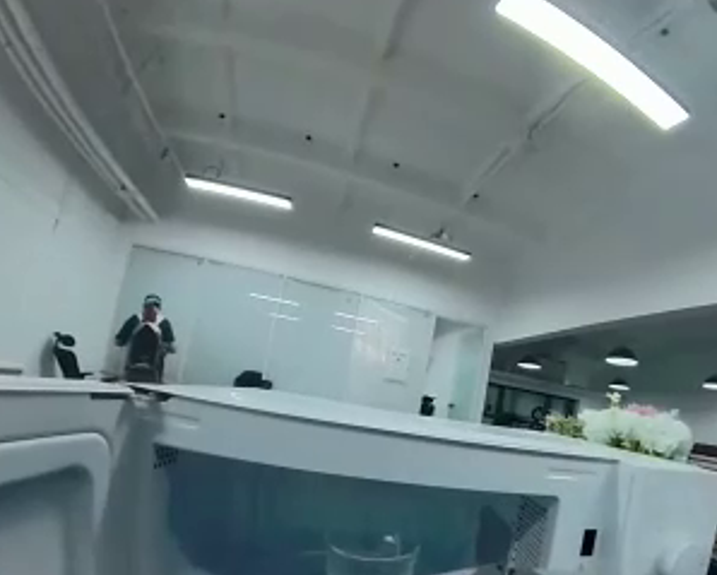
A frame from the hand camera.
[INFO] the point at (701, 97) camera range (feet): 5.9
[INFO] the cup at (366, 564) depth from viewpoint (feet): 0.8
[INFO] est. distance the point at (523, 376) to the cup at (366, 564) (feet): 18.3
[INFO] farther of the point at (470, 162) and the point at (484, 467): point at (470, 162)
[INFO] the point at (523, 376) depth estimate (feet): 16.7
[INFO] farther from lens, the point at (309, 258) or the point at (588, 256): point at (309, 258)
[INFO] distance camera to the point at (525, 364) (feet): 16.4
